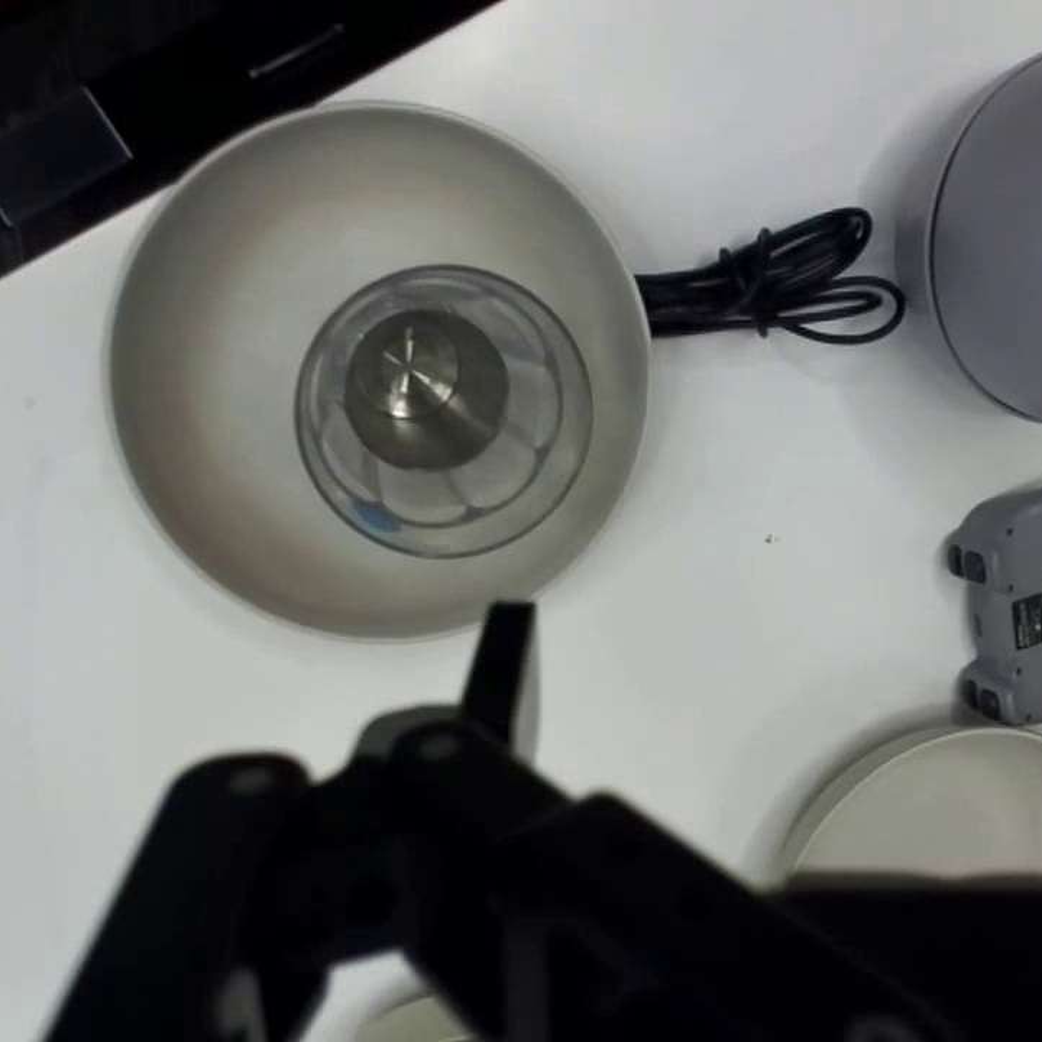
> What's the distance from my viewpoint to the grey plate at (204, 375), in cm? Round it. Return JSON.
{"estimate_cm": 45}
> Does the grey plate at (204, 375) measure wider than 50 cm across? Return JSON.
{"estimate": false}
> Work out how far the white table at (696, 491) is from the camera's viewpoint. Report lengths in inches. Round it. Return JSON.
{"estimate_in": 21}
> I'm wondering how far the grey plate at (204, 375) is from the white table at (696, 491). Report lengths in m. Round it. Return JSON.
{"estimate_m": 0.24}
